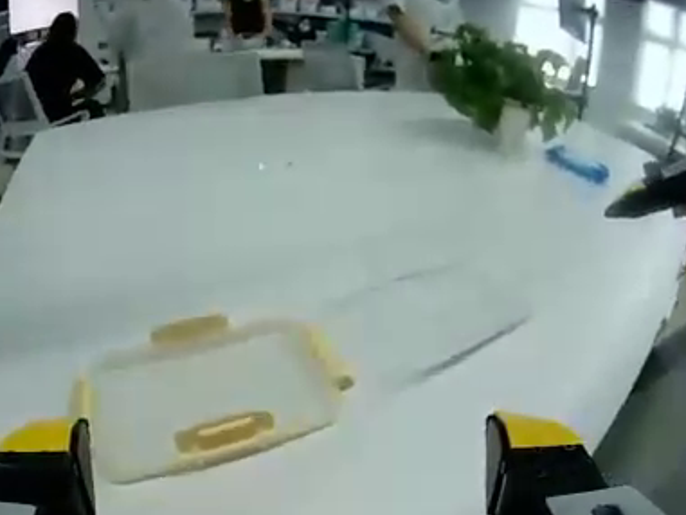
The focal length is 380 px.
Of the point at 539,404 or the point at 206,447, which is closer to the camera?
the point at 206,447

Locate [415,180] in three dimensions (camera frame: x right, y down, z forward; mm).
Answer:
(122, -125, 620)

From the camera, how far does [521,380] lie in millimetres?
289

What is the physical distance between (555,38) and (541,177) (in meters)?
5.053

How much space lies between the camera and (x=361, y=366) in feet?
0.956

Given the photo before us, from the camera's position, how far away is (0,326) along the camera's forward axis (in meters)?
0.250

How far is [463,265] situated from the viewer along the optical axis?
0.425 m

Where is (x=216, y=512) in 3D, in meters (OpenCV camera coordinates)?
(-0.068, 0.152, 0.180)

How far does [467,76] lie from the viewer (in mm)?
805

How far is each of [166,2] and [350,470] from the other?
2492 mm

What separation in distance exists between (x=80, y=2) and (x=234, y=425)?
5.101 m

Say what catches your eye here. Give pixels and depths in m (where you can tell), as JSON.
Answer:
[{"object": "white table", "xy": [279, 200], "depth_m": 0.511}, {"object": "clear plastic container", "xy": [206, 397]}, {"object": "potted plant", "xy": [494, 81], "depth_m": 0.757}]

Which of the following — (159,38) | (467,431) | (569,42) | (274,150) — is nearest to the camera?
(467,431)

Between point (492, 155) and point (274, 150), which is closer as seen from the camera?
point (274, 150)

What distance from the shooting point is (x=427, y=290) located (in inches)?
14.96

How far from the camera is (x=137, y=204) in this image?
0.469 m

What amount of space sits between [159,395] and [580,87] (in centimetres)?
267.8

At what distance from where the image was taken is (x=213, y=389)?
0.832 ft
